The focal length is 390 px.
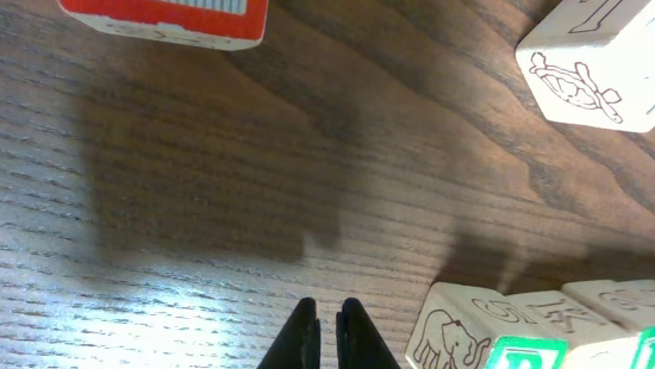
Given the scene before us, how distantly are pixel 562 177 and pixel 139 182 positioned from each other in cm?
13.6

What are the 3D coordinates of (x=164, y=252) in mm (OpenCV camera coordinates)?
(-40, 17, 96)

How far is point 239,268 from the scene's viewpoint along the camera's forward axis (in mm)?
104

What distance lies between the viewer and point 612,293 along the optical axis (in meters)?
0.15

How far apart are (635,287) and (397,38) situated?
5.87 inches

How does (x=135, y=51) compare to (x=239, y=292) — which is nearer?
(x=135, y=51)

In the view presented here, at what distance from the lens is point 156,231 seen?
0.09 m

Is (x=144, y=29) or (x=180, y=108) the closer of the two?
(x=144, y=29)

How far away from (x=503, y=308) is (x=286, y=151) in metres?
0.08

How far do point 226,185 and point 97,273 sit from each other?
0.04 metres

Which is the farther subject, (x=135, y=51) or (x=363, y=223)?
(x=363, y=223)

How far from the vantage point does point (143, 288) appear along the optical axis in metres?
0.10

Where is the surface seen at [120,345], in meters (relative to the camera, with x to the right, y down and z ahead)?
(-0.053, 0.041, 0.098)

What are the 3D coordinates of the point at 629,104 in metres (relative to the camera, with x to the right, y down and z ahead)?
(0.076, -0.020, 0.097)

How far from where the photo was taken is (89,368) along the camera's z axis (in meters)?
0.10

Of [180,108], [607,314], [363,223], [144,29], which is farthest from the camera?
[607,314]

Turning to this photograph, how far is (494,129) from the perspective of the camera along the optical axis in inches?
4.77

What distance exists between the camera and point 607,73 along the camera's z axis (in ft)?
0.31

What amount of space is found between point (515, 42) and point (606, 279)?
0.11m

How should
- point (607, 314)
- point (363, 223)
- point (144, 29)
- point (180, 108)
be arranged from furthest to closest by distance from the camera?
point (607, 314), point (363, 223), point (180, 108), point (144, 29)

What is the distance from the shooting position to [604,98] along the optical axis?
3.97 inches

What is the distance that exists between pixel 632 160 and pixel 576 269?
0.05 m

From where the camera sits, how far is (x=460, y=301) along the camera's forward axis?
0.12m
